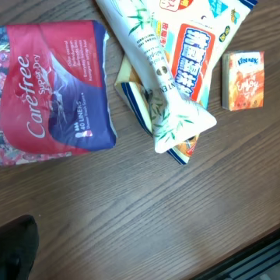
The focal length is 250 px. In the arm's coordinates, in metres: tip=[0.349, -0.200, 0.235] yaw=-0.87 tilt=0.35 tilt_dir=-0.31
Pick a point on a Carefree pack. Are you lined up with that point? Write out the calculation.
Carefree pack: pixel (37, 93)
Spot straight below the gripper: (113, 124)
Offset right in the picture ≈ -0.069 m
Offset up in the picture ≈ 0.036 m
Picture right, in the arm's axes = (cos(yaw), sin(yaw)) = (cos(-0.87), sin(-0.87)) = (0.645, -0.764)
Picture up, in the arm's axes = (-sin(yaw), cos(yaw)) = (0.764, 0.645)
Move = offset right * picture right + offset up * picture up = -0.069 * (0.645, -0.764) + 0.036 * (0.764, 0.645) = (-0.017, 0.076) m
New position = tip + move = (0.349, -0.200) + (-0.017, 0.076) = (0.332, -0.124) m
Distance to move = sqrt((-0.017)^2 + 0.076^2) = 0.078 m
Lined up (within 0.02 m)? 0.078 >= 0.02, so no
